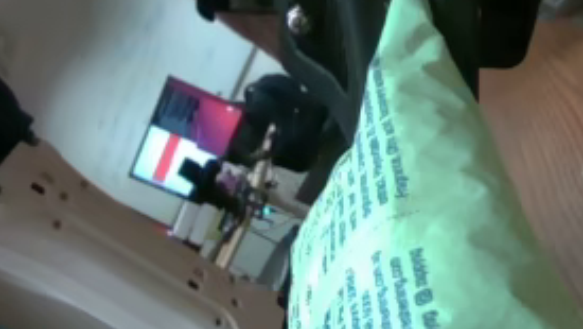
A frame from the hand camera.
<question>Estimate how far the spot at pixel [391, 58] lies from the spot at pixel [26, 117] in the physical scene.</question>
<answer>approx. 35.6 centimeters</answer>
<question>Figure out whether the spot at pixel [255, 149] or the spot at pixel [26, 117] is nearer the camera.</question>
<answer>the spot at pixel [26, 117]</answer>
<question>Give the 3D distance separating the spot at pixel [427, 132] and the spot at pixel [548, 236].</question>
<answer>approx. 43.8 centimeters</answer>
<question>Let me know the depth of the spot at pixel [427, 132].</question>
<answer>approx. 8.5 centimeters</answer>
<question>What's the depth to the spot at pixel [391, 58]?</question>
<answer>approx. 10.3 centimeters</answer>
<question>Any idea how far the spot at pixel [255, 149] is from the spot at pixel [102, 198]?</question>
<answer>approx. 218.7 centimeters</answer>
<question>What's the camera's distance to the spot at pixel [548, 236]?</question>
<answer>approx. 48.5 centimeters</answer>
